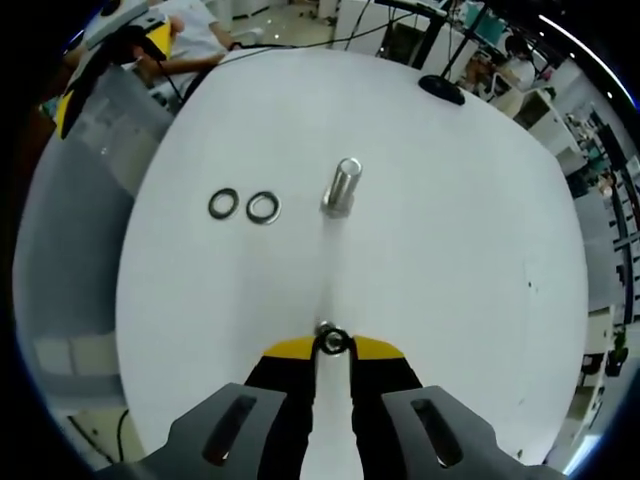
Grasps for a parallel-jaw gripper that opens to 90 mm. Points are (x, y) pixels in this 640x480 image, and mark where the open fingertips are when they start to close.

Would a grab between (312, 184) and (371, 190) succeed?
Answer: Yes

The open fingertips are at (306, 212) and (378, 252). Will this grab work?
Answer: No

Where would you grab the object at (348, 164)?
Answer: [[311, 168], [375, 208]]

